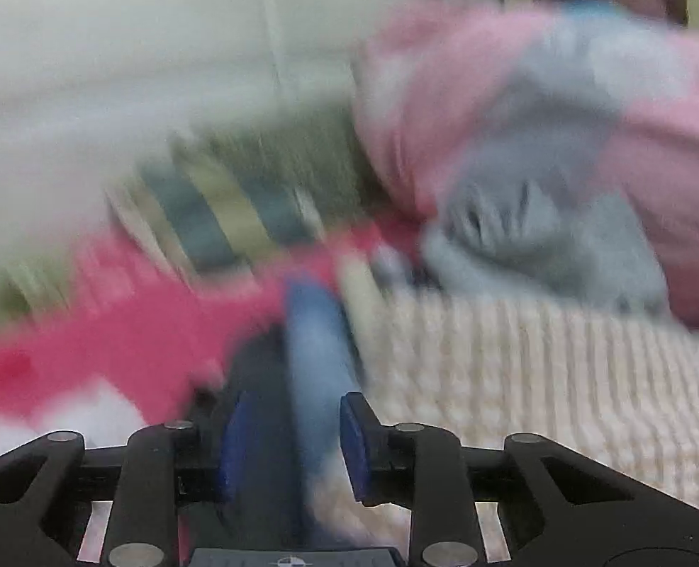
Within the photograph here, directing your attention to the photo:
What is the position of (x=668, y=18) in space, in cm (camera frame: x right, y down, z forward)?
(54.2, -43.0, 68.3)

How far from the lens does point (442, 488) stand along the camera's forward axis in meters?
0.080

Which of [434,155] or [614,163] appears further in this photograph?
[434,155]

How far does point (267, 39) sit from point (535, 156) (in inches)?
24.45

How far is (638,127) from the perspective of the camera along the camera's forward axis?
43.0 cm

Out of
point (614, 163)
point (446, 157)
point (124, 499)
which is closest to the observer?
point (124, 499)

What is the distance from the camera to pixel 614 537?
0.061 meters

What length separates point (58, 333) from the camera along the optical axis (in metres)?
0.408

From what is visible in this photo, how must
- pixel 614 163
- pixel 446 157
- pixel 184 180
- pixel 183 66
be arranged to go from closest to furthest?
pixel 614 163
pixel 446 157
pixel 184 180
pixel 183 66

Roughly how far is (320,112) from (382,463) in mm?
720

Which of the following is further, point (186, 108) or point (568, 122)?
point (186, 108)

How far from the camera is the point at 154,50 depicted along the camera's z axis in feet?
2.361

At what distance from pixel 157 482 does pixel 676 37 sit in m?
0.619

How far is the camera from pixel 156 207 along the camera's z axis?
611 millimetres

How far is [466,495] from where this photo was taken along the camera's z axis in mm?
77

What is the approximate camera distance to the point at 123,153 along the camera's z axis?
0.708 metres

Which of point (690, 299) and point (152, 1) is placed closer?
point (690, 299)

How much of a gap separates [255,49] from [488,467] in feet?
3.057

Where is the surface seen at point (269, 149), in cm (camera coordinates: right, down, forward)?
(-10.9, -18.6, 71.4)

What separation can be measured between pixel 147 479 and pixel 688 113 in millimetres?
525

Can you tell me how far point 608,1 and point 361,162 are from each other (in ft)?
1.576

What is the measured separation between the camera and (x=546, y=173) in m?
0.479

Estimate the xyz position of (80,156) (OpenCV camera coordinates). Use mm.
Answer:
(-370, -179, 654)
